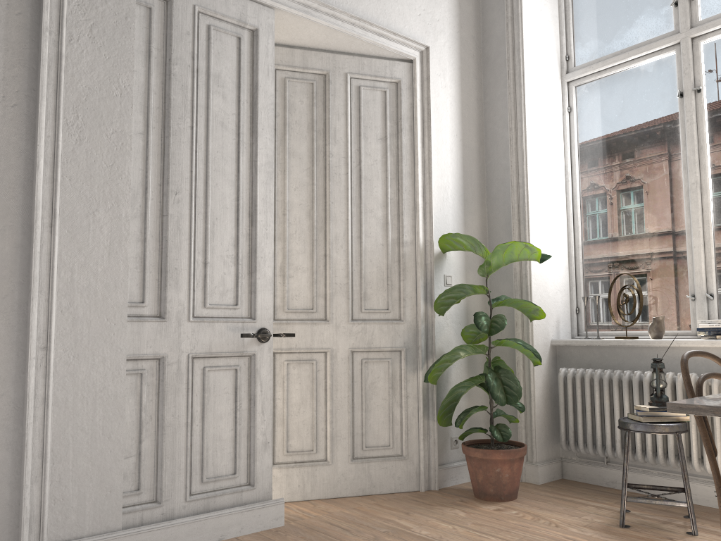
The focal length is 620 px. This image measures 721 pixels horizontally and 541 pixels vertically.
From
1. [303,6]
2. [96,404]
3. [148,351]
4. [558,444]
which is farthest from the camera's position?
[558,444]

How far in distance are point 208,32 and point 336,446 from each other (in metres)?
2.46

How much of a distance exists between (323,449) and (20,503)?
5.70 feet

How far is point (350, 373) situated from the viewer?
12.7ft

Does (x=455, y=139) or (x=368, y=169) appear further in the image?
(x=455, y=139)

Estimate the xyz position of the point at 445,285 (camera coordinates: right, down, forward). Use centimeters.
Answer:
(57, 7, 421)

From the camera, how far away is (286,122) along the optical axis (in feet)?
12.9

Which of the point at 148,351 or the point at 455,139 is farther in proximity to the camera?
the point at 455,139

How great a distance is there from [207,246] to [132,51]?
3.24 ft

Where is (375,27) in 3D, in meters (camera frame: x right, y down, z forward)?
(0.10, -1.57, 3.94)

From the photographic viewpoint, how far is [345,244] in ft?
12.9

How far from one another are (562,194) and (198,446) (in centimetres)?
308

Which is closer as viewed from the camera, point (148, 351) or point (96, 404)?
point (96, 404)

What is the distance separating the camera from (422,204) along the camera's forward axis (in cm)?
413

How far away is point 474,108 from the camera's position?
4.56m

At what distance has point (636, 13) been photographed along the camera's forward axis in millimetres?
4290

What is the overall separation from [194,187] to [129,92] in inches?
20.7

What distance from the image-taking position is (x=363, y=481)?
151 inches

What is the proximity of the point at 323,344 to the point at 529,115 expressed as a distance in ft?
7.04

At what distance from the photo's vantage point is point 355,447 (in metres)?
3.86

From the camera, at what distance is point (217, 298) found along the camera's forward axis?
318 centimetres

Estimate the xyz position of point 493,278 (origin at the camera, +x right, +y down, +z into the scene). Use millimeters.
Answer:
(956, 19, 4473)

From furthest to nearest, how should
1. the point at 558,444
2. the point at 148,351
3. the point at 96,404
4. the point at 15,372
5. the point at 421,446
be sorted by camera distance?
1. the point at 558,444
2. the point at 421,446
3. the point at 148,351
4. the point at 96,404
5. the point at 15,372
